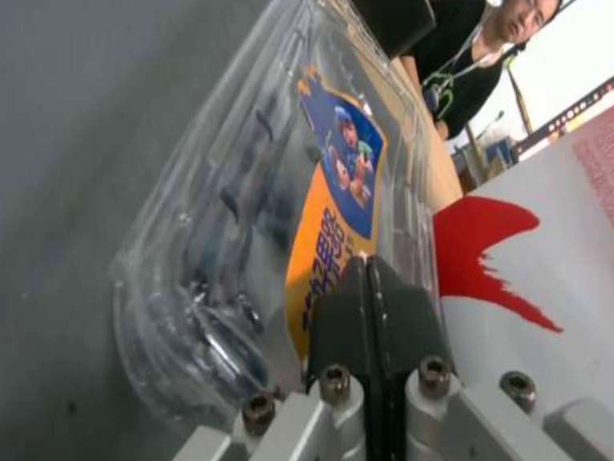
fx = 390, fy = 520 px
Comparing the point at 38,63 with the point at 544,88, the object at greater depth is the point at 544,88.
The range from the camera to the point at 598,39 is 8 ft.
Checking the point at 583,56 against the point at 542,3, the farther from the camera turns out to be the point at 583,56.
